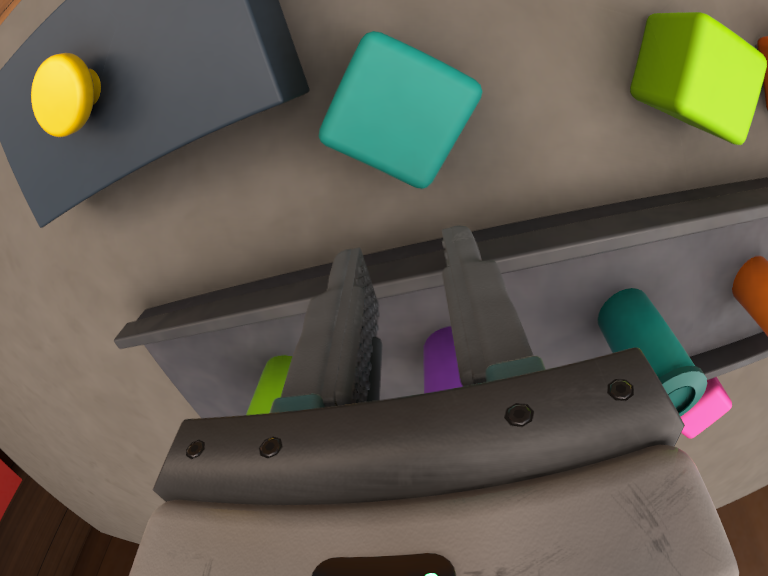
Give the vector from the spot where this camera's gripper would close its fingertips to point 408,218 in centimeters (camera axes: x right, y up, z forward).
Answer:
(0.5, 3.4, 8.0)

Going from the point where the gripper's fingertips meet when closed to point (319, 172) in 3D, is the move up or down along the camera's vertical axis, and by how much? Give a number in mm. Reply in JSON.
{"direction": "up", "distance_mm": 60}

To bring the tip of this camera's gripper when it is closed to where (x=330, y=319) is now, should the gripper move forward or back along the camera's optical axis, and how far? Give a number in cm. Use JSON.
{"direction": "back", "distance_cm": 4.2}

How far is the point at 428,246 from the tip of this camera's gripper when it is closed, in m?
0.08

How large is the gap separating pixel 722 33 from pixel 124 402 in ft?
1.93

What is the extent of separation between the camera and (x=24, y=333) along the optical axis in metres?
0.33

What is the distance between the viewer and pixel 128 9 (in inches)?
4.89

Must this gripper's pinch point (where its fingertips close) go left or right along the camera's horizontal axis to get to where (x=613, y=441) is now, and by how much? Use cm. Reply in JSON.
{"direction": "right", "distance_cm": 2.4}

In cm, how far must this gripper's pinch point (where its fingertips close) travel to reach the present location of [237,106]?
10.4

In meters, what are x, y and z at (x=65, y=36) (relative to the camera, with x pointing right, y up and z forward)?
(-0.166, 0.131, 0.127)

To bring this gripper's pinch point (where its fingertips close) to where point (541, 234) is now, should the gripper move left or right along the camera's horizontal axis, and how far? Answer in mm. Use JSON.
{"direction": "right", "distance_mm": 75}

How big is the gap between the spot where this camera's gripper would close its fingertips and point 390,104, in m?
0.07

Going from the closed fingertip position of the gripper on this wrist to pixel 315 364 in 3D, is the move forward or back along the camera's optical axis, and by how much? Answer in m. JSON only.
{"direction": "back", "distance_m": 0.057}

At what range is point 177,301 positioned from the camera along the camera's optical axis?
279mm

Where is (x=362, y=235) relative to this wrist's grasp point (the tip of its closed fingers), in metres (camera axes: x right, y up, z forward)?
(-0.023, 0.025, 0.089)

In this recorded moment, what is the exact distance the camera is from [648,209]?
187 millimetres

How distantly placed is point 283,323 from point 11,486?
9.148 feet

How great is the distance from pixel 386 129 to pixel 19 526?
3.23 m

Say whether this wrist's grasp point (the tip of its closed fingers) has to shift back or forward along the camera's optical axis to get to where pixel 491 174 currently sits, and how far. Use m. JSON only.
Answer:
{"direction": "forward", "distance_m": 0.061}

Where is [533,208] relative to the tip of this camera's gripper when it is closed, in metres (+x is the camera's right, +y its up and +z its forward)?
(0.081, 0.041, 0.070)
